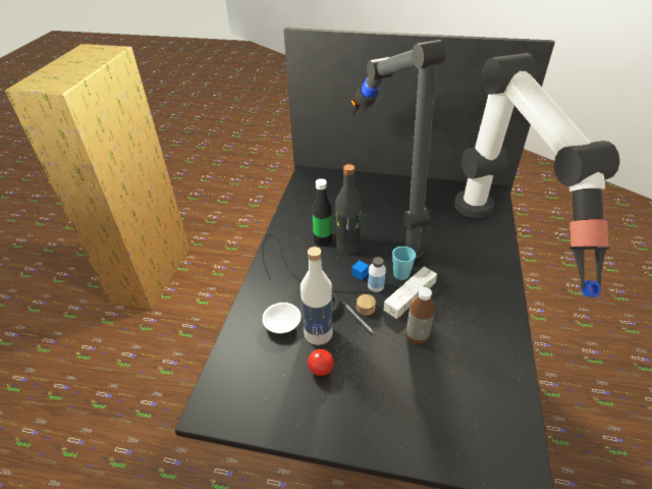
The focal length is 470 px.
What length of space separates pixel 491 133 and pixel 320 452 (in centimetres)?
102.4

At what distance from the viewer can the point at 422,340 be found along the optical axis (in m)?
1.229

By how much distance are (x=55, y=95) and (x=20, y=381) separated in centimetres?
134.0

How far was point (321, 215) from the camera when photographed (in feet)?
4.730

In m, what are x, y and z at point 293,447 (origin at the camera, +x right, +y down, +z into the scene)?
(-0.071, 0.449, 1.038)

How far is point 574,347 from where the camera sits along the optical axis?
2251 mm

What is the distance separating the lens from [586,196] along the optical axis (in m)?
1.157

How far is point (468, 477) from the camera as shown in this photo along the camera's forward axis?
984mm

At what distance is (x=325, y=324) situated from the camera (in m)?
1.194

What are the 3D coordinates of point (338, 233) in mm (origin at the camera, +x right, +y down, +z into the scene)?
(39, -33, 1458)

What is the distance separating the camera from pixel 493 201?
64.33 inches

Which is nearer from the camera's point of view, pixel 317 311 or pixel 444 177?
pixel 317 311

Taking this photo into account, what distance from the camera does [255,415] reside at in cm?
109.7

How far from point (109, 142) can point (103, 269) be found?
0.686 metres

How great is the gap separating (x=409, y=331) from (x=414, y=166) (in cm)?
43.8

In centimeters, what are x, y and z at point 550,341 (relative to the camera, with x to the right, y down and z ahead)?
(108.9, 47.2, 227.9)

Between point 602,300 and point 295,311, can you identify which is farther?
point 602,300

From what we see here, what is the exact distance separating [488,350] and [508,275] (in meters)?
0.299

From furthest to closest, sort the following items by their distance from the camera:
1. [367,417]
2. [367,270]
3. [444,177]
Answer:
[444,177] > [367,270] > [367,417]

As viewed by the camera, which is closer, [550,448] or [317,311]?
[317,311]

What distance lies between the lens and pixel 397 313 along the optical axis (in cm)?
128.3

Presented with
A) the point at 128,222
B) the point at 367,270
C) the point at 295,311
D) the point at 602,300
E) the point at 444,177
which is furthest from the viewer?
the point at 602,300

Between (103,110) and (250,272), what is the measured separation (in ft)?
3.367
